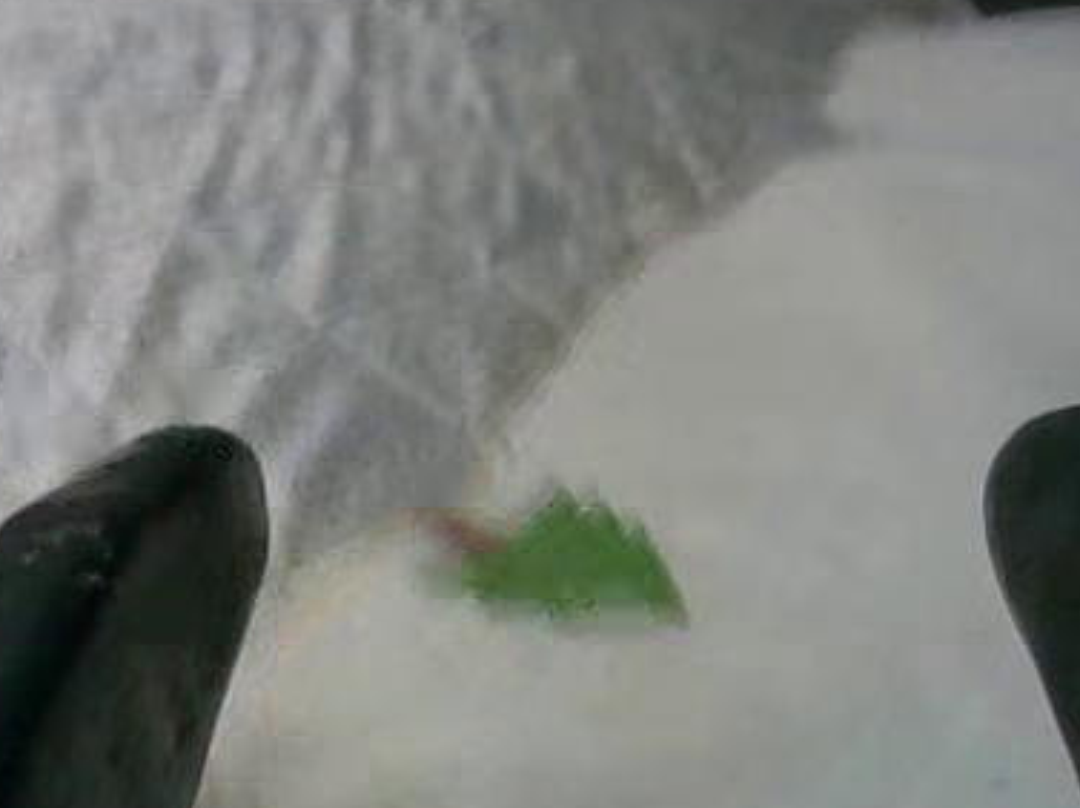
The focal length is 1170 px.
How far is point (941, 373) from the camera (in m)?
0.253
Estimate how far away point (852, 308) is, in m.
0.282
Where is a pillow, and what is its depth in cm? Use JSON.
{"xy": [1012, 302], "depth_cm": 27.0}
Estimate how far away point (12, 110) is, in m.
0.595
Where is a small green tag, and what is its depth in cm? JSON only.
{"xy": [568, 560], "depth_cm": 22.6}
